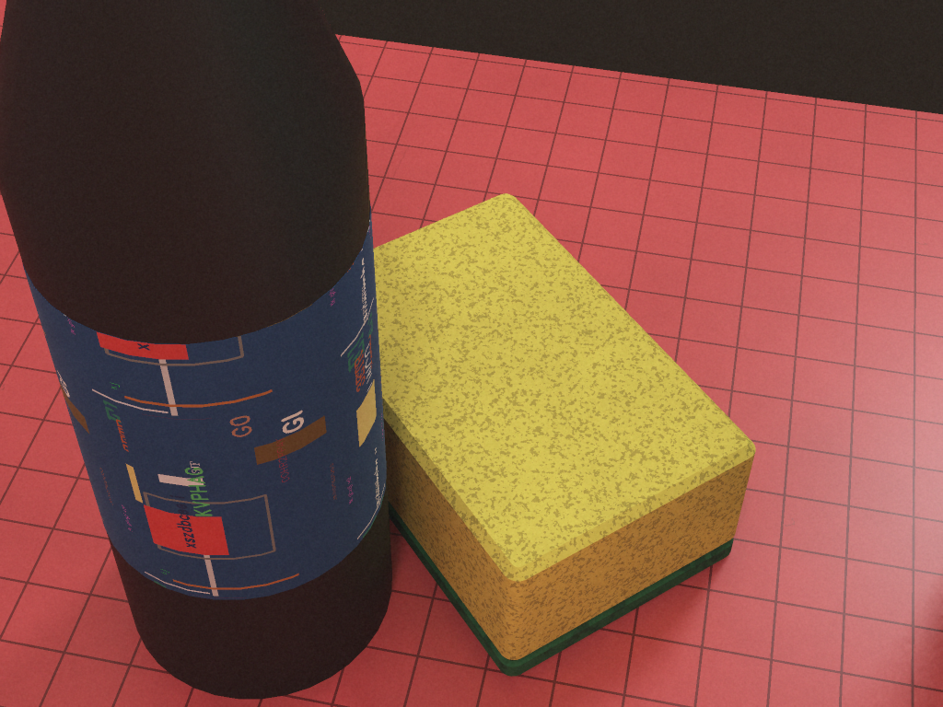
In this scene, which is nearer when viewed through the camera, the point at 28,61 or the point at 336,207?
the point at 28,61

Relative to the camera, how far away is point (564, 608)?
1.021 feet

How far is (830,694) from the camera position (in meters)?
0.319

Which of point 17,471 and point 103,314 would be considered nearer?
point 103,314

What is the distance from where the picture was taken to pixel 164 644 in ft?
1.020

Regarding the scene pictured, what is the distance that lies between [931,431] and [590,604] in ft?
0.361

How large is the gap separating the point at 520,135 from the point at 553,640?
18.0 centimetres

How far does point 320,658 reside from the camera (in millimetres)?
313

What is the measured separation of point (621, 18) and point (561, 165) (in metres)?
0.449

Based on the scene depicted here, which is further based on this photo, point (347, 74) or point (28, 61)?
point (347, 74)

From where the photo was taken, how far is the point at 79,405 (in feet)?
0.842

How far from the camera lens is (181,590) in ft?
0.943

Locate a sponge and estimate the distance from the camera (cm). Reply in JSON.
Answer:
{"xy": [541, 436], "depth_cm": 31.4}

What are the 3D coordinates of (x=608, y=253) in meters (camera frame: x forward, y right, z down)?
(0.411, 0.039, -0.028)

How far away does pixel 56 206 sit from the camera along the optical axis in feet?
0.708

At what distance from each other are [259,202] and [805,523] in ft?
0.606

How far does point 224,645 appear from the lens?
301 mm

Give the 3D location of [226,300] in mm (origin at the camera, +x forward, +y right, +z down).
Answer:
(226, -38, -8)
